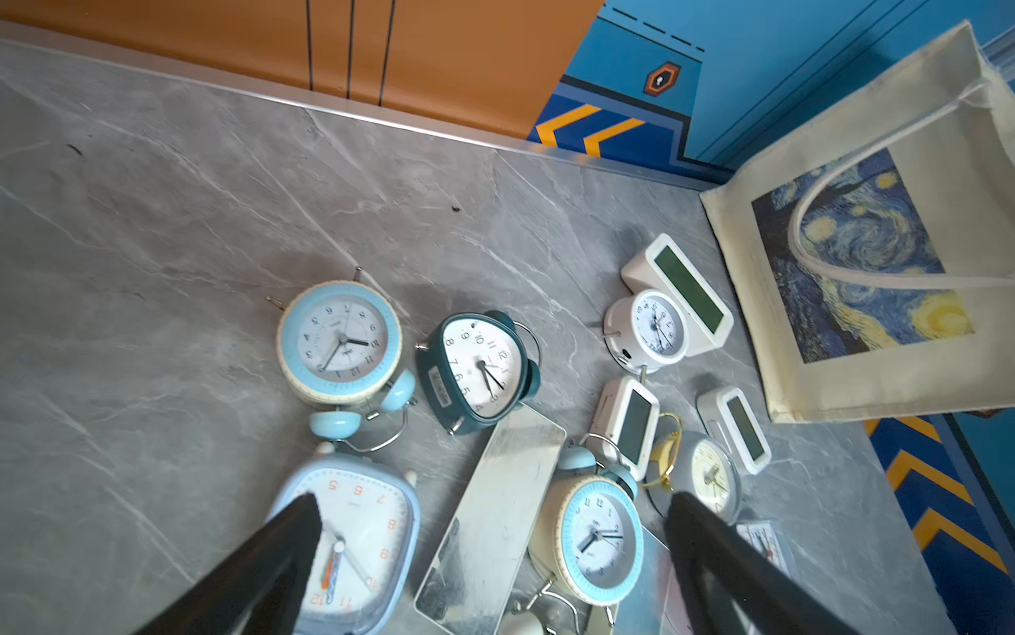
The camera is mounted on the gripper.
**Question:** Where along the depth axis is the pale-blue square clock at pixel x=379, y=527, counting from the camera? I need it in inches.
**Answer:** Roughly 9.1 in from the viewpoint.

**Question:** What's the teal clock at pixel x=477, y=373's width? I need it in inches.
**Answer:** My estimate is 3.6 in.

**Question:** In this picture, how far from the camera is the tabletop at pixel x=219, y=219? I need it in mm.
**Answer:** Depth: 290 mm.

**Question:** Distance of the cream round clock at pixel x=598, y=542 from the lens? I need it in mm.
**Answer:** I'd estimate 281 mm.

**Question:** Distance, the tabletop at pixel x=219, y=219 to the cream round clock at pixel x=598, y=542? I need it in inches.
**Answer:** Close to 15.4 in.

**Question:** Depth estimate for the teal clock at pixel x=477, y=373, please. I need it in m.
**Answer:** Somewhere near 0.287 m.

